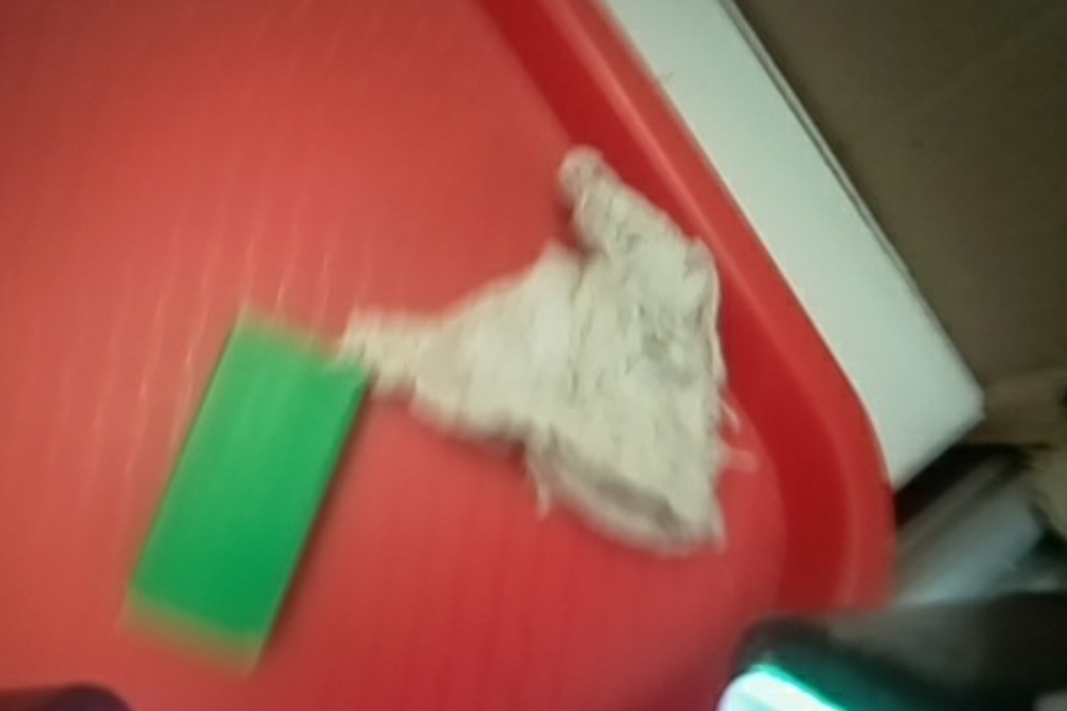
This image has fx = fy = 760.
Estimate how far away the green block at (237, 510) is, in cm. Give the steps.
Actual span ≈ 6.3 cm
Endpoints: (192, 626), (305, 342)
Apparent span = √((305 − 192)² + (626 − 342)²) = 306 px
Distance from the camera = focal length × actual span ÷ apparent span = 760 × 6.3 ÷ 306 = 15.6 cm
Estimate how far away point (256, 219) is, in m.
0.166
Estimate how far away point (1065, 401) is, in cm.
16.8
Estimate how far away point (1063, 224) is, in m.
0.147
